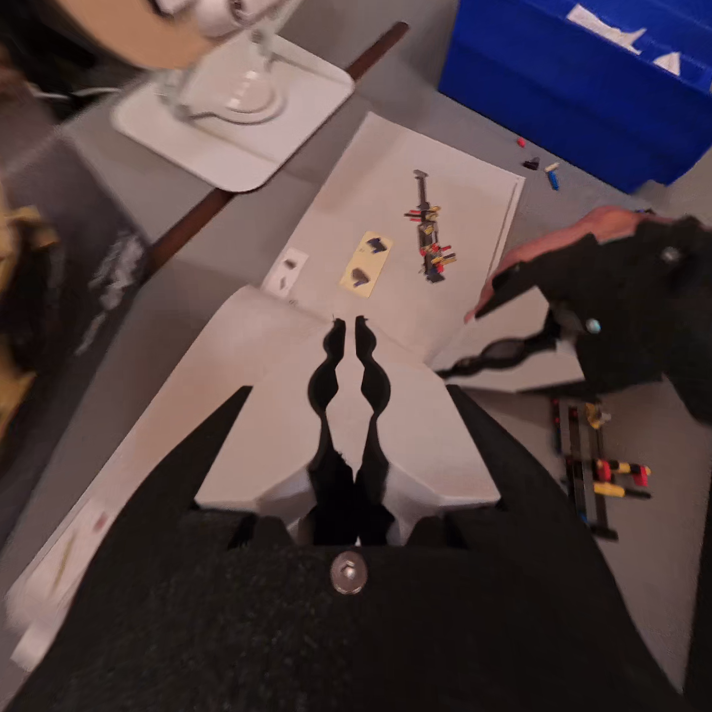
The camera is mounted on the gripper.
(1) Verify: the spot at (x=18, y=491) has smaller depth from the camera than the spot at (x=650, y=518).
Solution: Yes
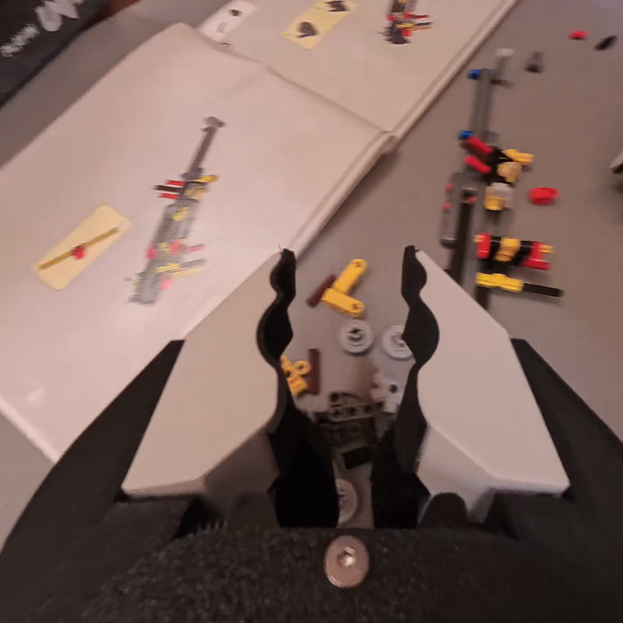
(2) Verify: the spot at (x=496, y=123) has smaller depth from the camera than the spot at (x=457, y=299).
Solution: No
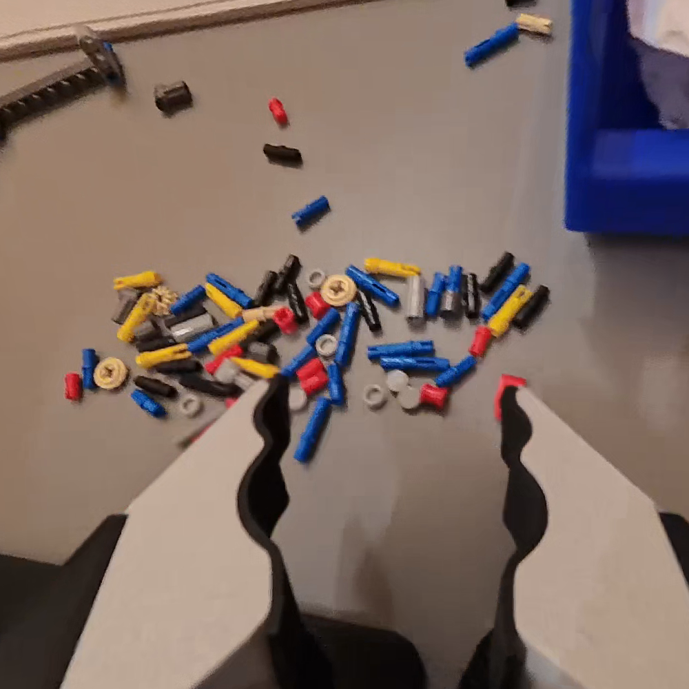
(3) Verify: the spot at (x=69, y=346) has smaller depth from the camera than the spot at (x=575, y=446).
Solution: No
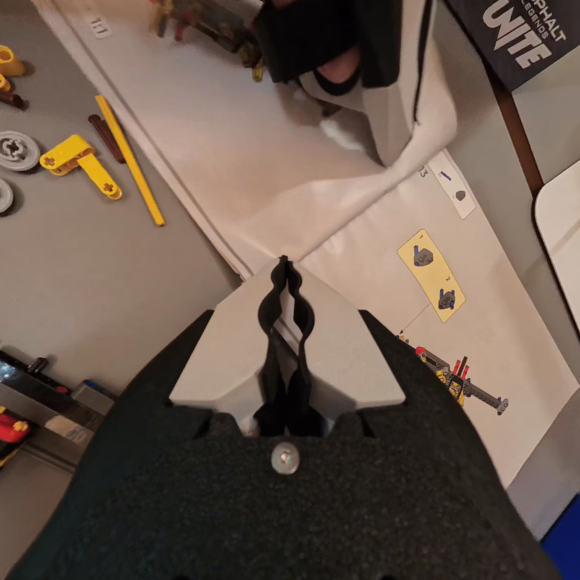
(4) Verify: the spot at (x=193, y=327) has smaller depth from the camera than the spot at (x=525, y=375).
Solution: Yes
